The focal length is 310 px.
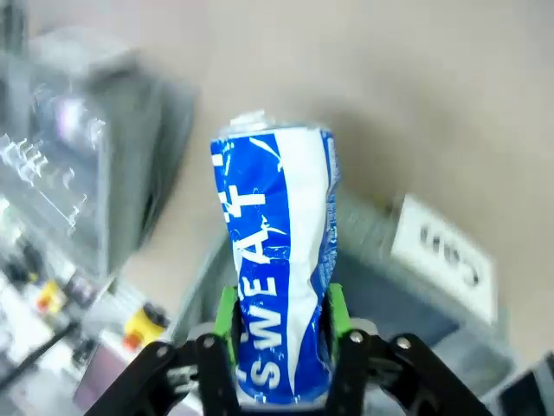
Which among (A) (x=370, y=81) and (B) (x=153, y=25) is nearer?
(A) (x=370, y=81)

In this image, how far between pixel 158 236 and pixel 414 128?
0.968 feet

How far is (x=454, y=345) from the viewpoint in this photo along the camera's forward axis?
268mm

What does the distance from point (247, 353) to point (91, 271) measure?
0.834ft

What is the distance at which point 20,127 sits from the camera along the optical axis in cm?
32.8

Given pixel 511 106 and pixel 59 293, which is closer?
pixel 511 106

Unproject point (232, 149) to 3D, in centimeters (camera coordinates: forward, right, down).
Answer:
(12.5, -1.8, -2.6)

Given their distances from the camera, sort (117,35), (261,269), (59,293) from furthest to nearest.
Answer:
(59,293) > (117,35) > (261,269)

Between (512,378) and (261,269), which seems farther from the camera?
(512,378)

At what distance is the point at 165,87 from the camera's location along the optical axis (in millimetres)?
268

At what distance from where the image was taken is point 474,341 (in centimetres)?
25.4

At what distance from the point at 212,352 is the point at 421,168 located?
0.700 feet

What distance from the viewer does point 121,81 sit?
24.0 centimetres

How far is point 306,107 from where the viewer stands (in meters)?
0.249

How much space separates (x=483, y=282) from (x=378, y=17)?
0.750ft

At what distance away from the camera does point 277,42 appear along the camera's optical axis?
0.234m

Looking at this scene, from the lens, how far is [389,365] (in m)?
0.107

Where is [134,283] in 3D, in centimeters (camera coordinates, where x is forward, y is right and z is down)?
(40.3, -20.2, 9.9)

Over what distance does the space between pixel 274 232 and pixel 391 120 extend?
16.0 cm

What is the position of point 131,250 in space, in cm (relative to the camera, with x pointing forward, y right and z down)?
(30.3, -15.4, 3.8)

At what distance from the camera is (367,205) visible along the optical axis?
260mm

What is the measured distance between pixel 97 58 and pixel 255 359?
0.300 m

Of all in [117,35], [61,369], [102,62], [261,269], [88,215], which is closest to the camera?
[261,269]
